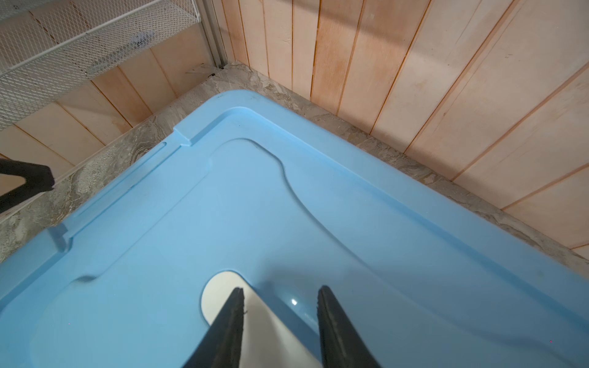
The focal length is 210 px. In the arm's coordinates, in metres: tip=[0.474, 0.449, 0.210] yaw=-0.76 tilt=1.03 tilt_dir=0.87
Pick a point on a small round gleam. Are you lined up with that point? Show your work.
Small round gleam: at (294, 301)
Where the gripper would land if lowered straight down: (279, 299)
Offset right in the image: about 0.007 m
Offset up in the image: about -0.002 m
Image right, in the arm's axes = (cos(yaw), sin(yaw)) = (cos(-0.76), sin(-0.76)) = (0.725, -0.689)
Image up, in the arm's axes = (-sin(yaw), cos(yaw)) = (0.689, 0.725)
Move = offset right * image right + offset up * image up = 0.007 * (0.725, -0.689) + (-0.002) * (0.689, 0.725) = (0.004, -0.006) m
Target = tip + move = (0.474, 0.449) + (0.004, -0.006) = (0.478, 0.443) m
Distance to move = sqrt(0.004^2 + (-0.006)^2) = 0.007 m
Lined up (within 0.02 m)? 0.007 < 0.02, so yes
